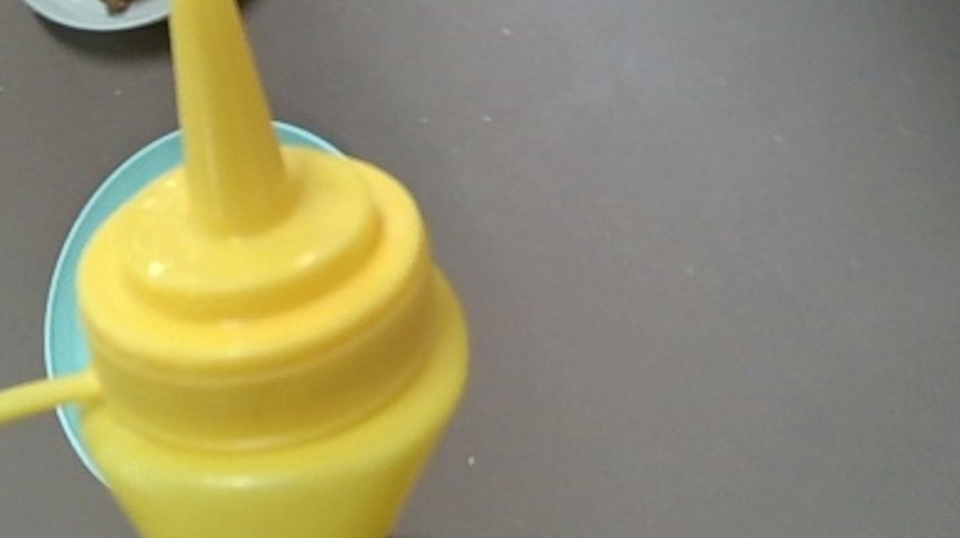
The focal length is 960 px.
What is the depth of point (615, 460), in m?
0.42
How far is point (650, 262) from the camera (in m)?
0.43
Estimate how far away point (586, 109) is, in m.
0.46
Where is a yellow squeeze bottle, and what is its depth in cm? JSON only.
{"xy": [275, 322], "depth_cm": 10.0}
